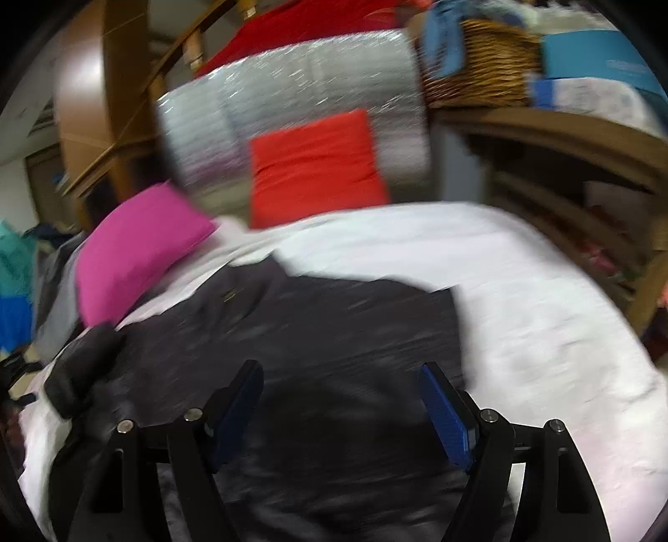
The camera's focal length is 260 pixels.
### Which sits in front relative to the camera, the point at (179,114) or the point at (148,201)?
For the point at (179,114) versus the point at (148,201), closer to the camera is the point at (148,201).

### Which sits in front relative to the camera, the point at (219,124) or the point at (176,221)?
For the point at (219,124) versus the point at (176,221), closer to the camera is the point at (176,221).

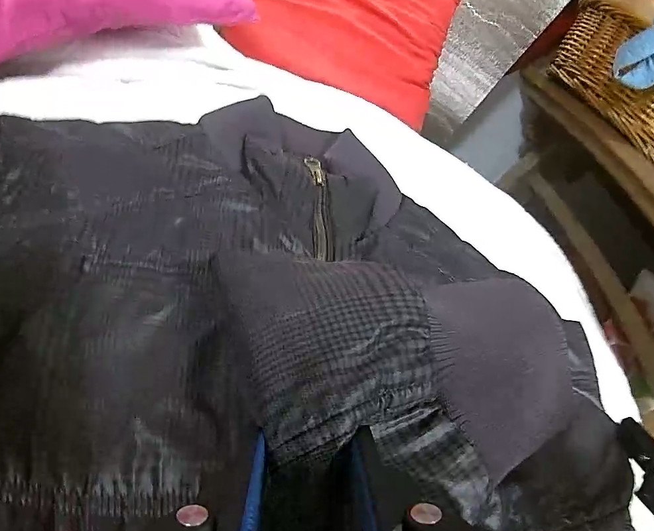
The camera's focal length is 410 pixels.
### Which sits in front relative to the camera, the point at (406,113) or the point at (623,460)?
For the point at (406,113) versus the point at (623,460), closer to the camera is the point at (623,460).

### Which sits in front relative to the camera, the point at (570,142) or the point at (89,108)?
For the point at (570,142) versus the point at (89,108), closer to the camera is the point at (89,108).

